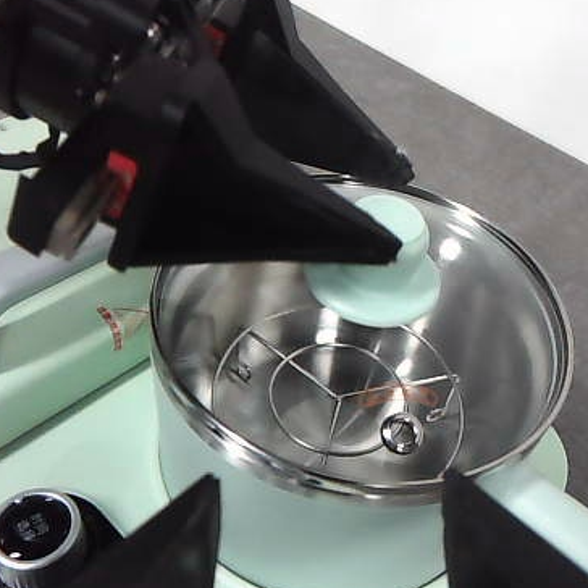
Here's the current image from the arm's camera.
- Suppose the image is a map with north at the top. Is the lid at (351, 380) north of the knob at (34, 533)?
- yes
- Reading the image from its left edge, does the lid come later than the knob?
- yes
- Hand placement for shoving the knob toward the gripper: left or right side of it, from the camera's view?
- left
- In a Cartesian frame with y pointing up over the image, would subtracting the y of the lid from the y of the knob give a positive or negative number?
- negative
